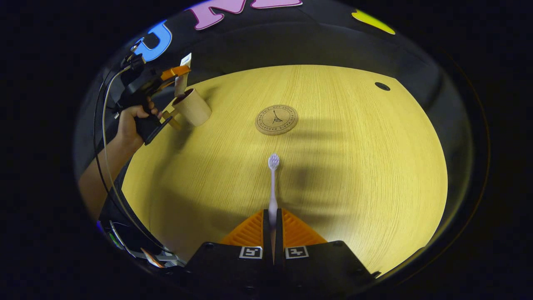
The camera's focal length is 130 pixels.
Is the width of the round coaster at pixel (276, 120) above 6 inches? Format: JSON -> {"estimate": false}
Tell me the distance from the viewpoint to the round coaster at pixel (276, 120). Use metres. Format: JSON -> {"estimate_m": 0.269}
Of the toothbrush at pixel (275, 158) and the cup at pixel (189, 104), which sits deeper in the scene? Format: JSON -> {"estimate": "cup"}
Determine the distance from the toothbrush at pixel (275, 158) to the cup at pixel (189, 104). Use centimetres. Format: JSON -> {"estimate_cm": 26.8}
